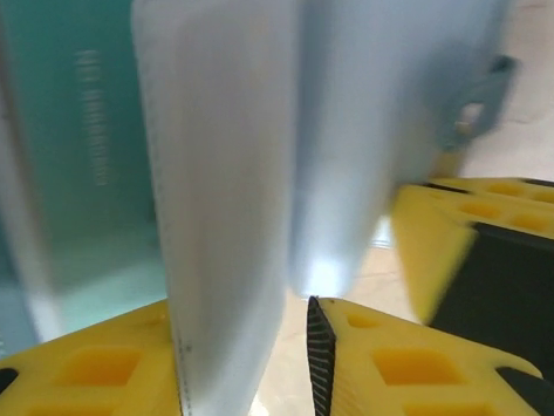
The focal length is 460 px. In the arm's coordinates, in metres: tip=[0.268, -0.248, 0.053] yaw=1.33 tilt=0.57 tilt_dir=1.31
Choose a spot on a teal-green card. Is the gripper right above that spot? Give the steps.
Teal-green card: at (83, 157)
Going straight down, the gripper lands at: (241, 303)
Offset right in the image ≈ -0.022 m
Offset up in the image ≈ 0.033 m
Image right, in the arm's axes = (cos(yaw), sin(yaw)) = (cos(1.33), sin(1.33)) = (0.238, 0.971)
Image up, in the arm's axes = (-sin(yaw), cos(yaw)) = (-0.971, 0.238)
Move = offset right · image right + offset up · image up = -0.022 · (0.238, 0.971) + 0.033 · (-0.971, 0.238) = (-0.037, -0.014) m
New position = tip + move = (0.268, -0.248) + (-0.037, -0.014) = (0.231, -0.262) m
Length of the move = √((-0.037)² + (-0.014)²) = 0.040 m
Lined up (within 0.02 m)? 0.040 ≥ 0.02, so no
